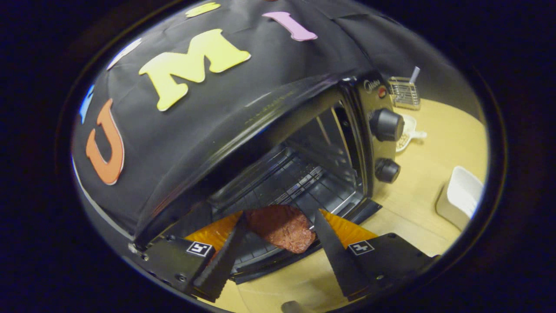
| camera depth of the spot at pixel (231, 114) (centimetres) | 37.3 |
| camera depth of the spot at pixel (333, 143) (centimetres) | 14.7 |
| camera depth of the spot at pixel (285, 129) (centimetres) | 6.5 |
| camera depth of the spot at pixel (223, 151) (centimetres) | 5.8 |
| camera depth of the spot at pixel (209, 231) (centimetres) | 9.1 |
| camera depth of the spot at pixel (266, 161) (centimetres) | 31.8 |
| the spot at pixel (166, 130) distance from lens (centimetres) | 29.4 |
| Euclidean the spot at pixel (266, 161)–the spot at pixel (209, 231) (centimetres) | 23.7 |
